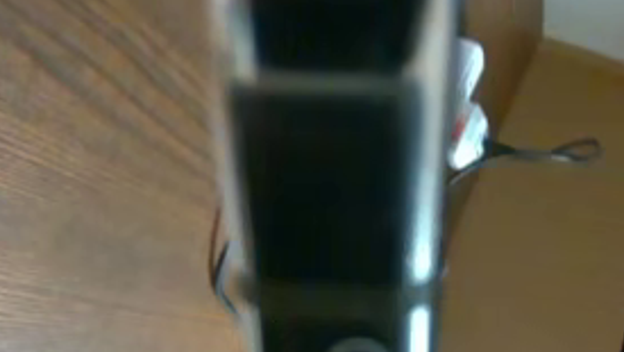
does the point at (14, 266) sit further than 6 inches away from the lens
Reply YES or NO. YES
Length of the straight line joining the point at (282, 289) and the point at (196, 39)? ~10.6 inches
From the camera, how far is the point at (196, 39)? ~12.3 inches
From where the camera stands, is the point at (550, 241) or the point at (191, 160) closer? the point at (191, 160)
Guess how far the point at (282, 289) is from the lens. ~2.2 inches
